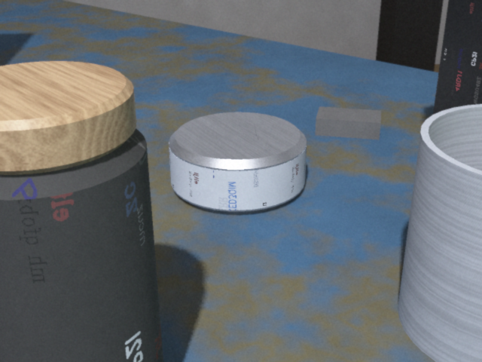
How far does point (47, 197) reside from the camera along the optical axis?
16.5 centimetres

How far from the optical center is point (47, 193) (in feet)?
0.541

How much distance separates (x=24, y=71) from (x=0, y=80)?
0.40 inches

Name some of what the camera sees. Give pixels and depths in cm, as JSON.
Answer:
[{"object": "can", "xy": [237, 162], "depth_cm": 35.6}]

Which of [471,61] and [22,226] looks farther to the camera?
[471,61]

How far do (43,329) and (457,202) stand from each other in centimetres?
14.8

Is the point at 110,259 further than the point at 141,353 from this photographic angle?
No

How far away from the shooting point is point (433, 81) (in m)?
0.598

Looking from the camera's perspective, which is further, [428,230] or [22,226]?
[428,230]

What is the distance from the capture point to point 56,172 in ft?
0.549

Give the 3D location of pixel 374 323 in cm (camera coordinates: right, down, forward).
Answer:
(6.0, 6.3, 28.3)

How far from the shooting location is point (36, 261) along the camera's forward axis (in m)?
0.172

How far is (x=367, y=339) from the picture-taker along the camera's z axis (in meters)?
0.273

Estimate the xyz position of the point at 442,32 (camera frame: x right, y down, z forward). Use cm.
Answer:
(106.1, -77.9, 334.1)

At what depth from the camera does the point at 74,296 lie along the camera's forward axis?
0.180 m

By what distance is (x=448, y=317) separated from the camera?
0.249 meters

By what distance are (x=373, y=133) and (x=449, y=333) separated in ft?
0.785

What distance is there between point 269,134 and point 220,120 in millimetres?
40
